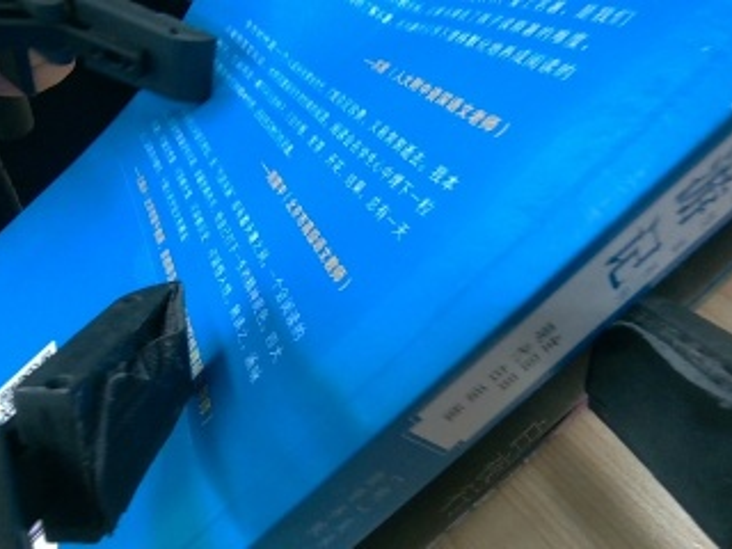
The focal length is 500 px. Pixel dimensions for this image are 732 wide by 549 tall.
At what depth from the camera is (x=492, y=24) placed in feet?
0.326

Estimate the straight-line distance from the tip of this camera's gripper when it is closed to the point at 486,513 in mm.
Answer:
95

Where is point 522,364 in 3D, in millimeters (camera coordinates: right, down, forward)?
(22, 13, 72)

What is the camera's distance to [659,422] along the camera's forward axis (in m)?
0.072

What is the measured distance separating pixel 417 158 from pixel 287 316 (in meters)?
0.037

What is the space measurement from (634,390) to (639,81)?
46 mm

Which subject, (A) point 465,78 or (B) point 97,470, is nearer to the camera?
(B) point 97,470

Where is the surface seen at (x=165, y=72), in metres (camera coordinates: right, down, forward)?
(-0.061, -0.062, 0.149)

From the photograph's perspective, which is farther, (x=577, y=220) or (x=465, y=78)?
(x=465, y=78)

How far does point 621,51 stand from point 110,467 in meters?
0.095

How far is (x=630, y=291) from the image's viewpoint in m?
0.074

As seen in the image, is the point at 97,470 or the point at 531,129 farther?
the point at 531,129

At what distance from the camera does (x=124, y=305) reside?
7.8cm

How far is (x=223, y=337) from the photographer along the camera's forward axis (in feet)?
0.297

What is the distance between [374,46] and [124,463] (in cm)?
10.7

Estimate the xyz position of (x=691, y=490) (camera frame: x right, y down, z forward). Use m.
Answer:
(0.044, 0.029, 0.069)

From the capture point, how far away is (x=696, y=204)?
0.069 metres

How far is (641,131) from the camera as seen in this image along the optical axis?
0.229ft

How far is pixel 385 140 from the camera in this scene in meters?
0.098

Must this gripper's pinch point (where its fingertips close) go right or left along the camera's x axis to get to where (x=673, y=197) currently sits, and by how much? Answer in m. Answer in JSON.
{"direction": "right", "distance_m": 0.036}

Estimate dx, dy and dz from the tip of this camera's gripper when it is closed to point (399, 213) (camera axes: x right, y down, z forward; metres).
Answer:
(0.001, -0.017, -0.027)

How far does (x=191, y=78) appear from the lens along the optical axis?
0.494 ft

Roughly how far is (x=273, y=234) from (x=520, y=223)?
0.157 feet

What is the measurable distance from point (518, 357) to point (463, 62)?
0.197ft

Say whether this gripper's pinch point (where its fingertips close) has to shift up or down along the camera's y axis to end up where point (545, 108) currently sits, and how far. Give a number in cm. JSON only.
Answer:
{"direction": "up", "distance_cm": 3.3}
